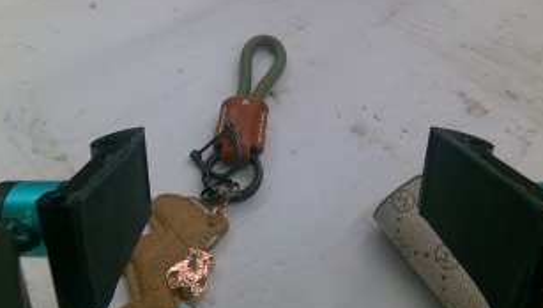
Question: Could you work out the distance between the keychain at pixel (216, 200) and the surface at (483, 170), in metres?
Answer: 0.106

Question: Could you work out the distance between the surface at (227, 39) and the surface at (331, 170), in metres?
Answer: 0.120

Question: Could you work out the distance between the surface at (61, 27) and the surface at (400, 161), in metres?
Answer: 0.227

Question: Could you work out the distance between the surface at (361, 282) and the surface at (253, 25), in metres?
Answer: 0.185

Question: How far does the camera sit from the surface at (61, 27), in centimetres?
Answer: 24.4

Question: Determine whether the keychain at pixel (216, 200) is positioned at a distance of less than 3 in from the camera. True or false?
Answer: False

